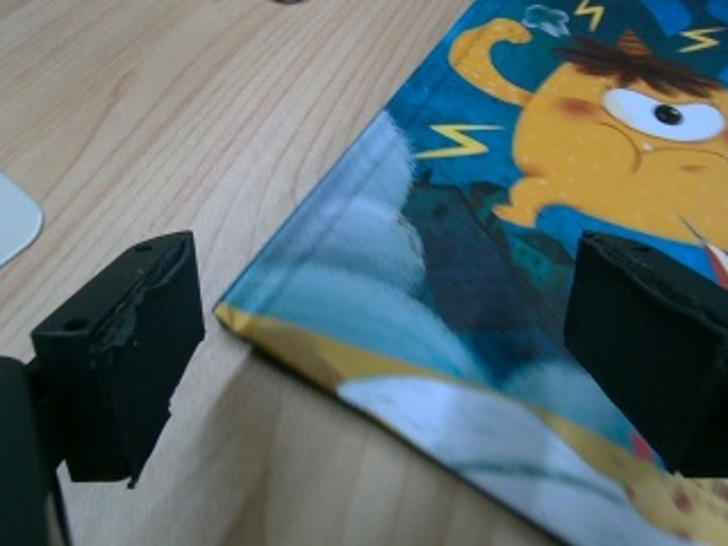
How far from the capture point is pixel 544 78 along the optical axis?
0.172 m

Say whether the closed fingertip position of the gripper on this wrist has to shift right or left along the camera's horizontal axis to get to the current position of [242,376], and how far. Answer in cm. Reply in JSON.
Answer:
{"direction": "left", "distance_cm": 3.1}

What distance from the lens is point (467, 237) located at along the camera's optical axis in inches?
5.44

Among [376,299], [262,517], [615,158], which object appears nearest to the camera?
[262,517]

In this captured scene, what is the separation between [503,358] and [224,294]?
7.2 centimetres

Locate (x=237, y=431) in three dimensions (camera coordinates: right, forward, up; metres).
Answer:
(-0.028, 0.110, -0.035)

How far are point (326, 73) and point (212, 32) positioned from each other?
45 mm

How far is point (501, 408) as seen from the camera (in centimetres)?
11.6

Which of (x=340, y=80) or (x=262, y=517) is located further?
(x=340, y=80)

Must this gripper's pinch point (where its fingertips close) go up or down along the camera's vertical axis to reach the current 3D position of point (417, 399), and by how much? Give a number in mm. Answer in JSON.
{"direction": "down", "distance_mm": 34}

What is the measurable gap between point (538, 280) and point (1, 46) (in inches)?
7.41

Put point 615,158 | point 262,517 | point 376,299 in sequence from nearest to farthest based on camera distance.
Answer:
point 262,517, point 376,299, point 615,158

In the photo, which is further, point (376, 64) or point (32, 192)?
point (376, 64)

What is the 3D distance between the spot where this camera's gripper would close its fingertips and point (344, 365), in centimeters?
2.9

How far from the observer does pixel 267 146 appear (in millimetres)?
149

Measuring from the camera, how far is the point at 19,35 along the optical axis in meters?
0.165

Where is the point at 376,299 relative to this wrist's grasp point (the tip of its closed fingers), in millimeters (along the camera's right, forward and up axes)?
(1, 20, -11)

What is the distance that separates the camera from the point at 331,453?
109mm

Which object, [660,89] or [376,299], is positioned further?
[660,89]

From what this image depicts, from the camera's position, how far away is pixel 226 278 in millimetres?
127

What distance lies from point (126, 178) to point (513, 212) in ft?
0.368

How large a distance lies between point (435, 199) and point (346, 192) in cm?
2.6

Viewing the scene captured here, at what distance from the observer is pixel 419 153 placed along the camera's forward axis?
0.152 m

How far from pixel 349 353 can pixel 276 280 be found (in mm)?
27

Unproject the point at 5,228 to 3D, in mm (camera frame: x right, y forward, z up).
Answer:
(-96, 130, 12)

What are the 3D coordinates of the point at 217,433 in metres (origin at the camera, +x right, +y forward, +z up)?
(-0.033, 0.109, -0.036)

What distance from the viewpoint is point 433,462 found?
110 millimetres
